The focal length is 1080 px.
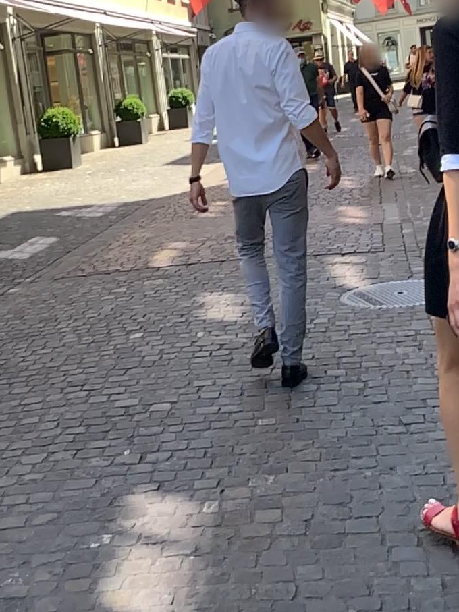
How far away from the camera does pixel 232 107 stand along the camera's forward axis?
443 cm

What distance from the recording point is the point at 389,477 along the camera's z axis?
3.65 m

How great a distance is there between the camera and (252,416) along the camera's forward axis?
434 cm

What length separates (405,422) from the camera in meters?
4.18

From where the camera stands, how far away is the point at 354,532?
3226 mm

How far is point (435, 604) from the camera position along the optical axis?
2779mm

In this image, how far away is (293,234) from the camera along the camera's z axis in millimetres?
4544

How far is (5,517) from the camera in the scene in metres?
3.61

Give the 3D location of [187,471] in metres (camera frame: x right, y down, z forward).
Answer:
(-0.15, 0.58, 3.83)

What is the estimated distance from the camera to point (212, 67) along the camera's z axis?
178 inches
